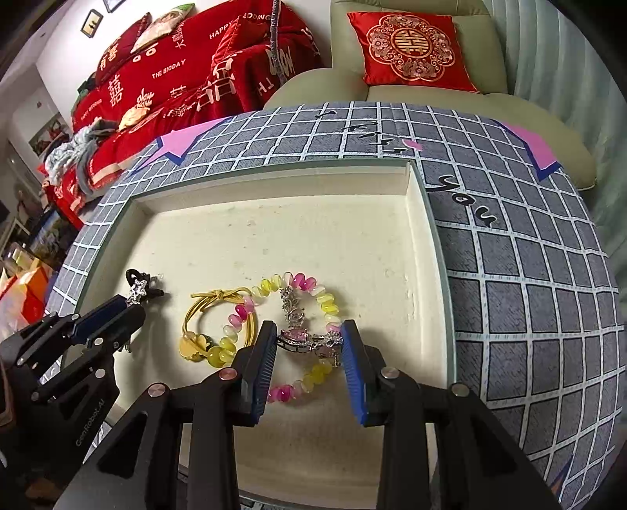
(1) Which is more close to camera, the spot at pixel (489, 204) or the spot at pixel (174, 96)? Tell me briefly.
Solution: The spot at pixel (489, 204), I think.
(2) What distance separates the spot at pixel (170, 90) from the camera? Tell me briefly.
Solution: The depth is 1035 millimeters.
(3) How far away from the viewer does the spot at pixel (381, 433) sit? Tell me briefly.
Solution: I'd say 101 millimeters.
